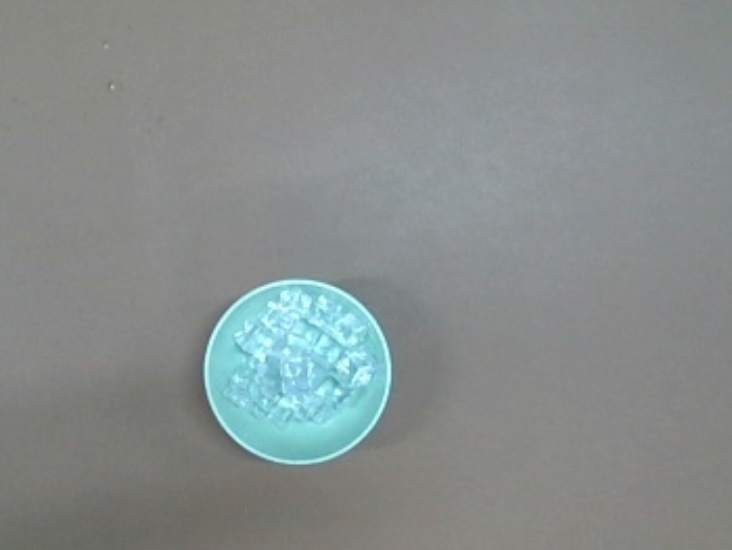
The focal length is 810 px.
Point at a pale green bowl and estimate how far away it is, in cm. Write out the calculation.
Pixel: (306, 442)
Opposite edges: (203, 372), (390, 372)
Apparent size = 390 - 203 = 187 px
Actual size ≈ 13.7 cm
Depth = focal length · actual size / apparent size = 810 · 13.7 / 187 = 59.3 cm
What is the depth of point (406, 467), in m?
0.648
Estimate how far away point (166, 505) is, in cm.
64.8
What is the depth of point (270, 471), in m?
0.646
